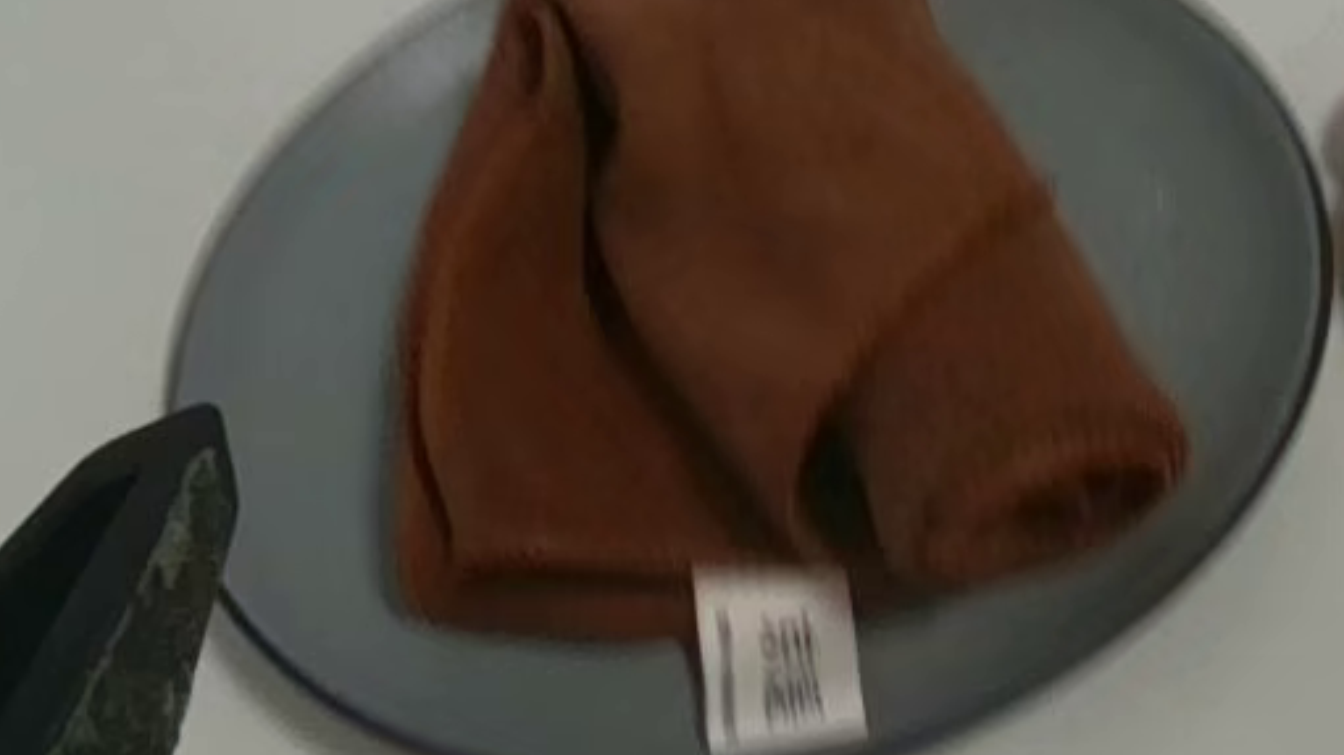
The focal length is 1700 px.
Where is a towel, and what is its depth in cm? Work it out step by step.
Pixel: (769, 356)
Edges: (401, 375), (1042, 186)
Size in pixels = sqrt((1042 - 401)**2 + (375 - 186)**2) = 668 px
Real size ~ 11.8 cm
Distance = focal length * real size / size in pixels = 1700 * 11.8 / 668 = 30.0 cm
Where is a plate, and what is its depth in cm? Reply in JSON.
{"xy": [1129, 93], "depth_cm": 34.5}
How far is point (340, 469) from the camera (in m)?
0.333
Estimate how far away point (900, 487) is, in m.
0.261
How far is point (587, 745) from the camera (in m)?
0.283
